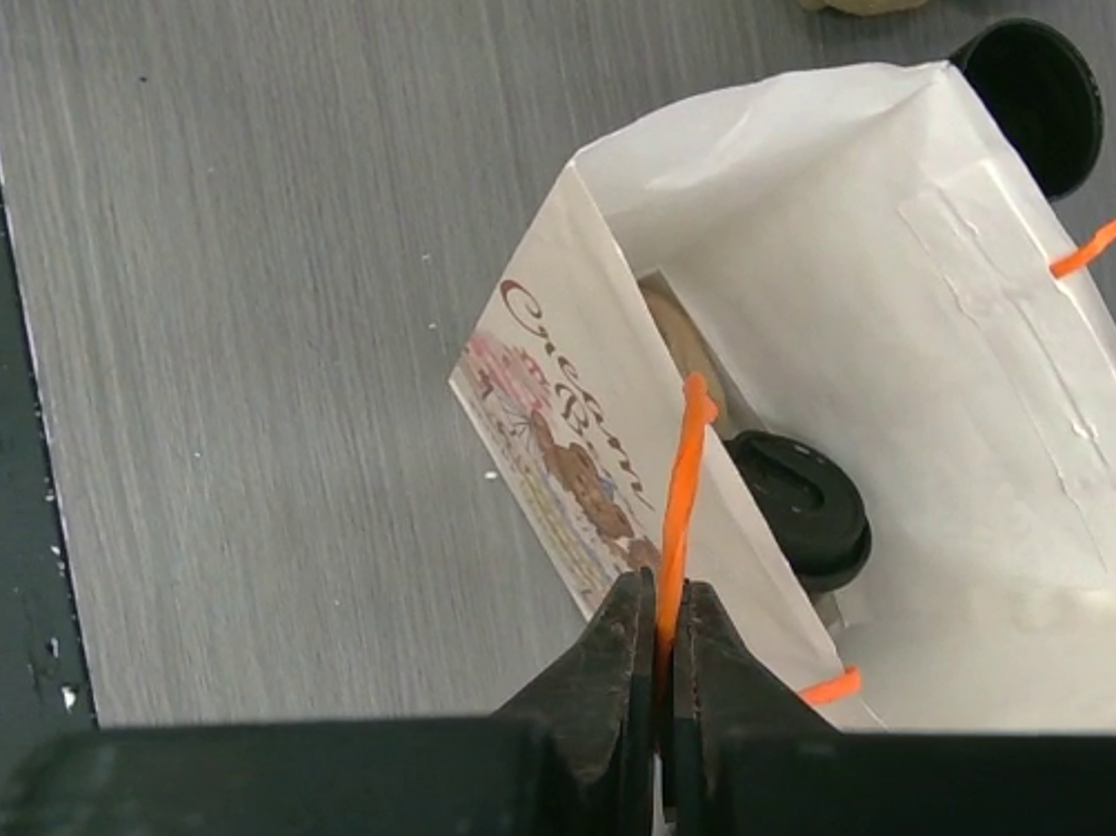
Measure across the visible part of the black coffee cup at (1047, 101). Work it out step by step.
Physical size ~ 8.4 cm
Edge pixels: (994, 26), (1092, 166)
Size in the image = sqrt((1092 - 994)**2 + (166 - 26)**2) = 171 px
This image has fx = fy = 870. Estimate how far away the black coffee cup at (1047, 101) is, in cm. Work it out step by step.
Distance = focal length * physical size / size in the image = 870 * 8.4 / 171 = 42.7 cm
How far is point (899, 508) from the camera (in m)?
0.388
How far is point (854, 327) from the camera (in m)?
0.347
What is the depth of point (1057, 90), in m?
0.444
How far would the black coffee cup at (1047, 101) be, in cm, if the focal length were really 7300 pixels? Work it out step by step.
Distance = focal length * physical size / size in the image = 7300 * 8.4 / 171 = 358.6 cm
